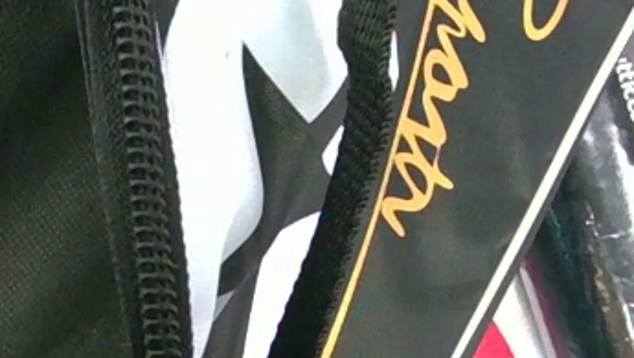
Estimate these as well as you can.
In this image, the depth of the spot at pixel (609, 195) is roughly 28 centimetres.
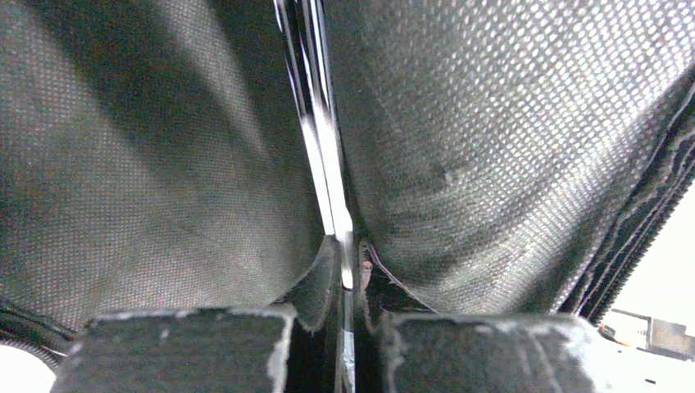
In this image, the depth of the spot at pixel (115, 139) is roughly 14 centimetres.
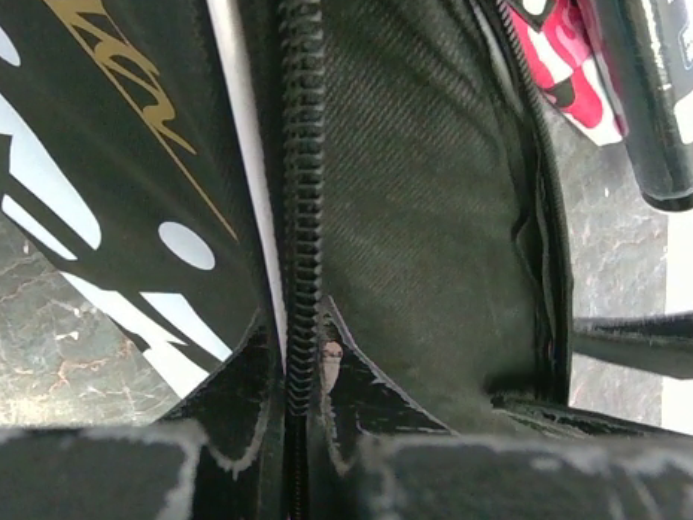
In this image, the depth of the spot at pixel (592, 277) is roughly 60 centimetres.
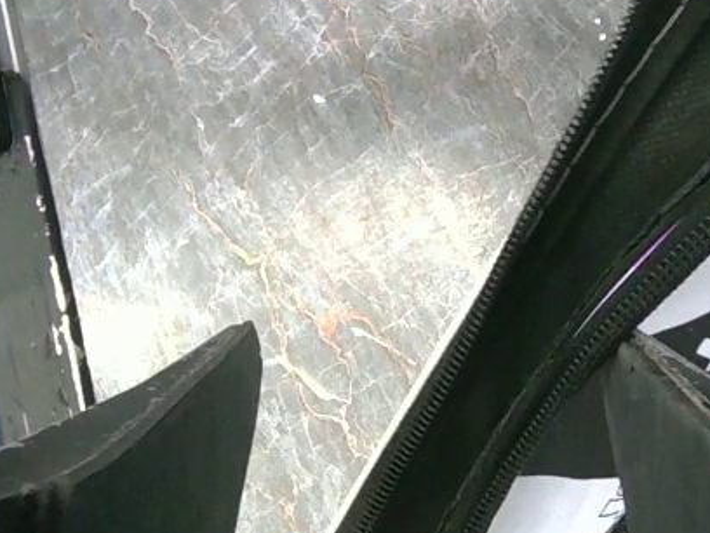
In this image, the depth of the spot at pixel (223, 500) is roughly 13 centimetres.
